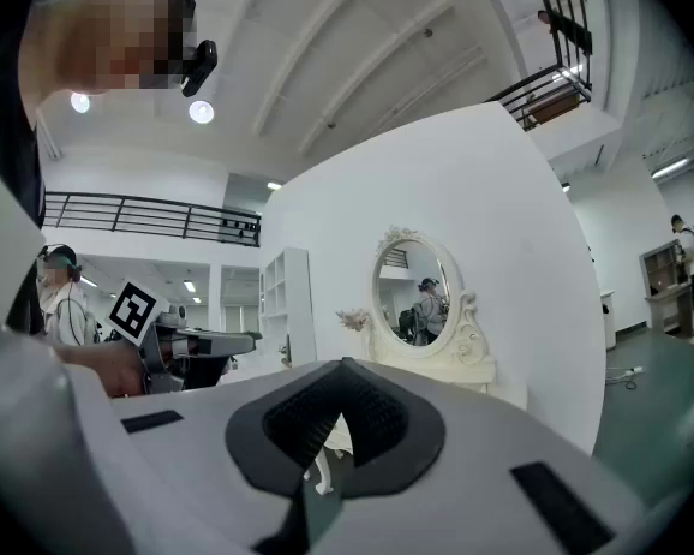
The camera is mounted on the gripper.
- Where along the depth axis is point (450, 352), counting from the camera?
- Approximately 720 mm.
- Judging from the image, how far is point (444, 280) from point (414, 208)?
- 422 mm
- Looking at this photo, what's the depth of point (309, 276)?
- The camera is 1763 mm from point (309, 276).
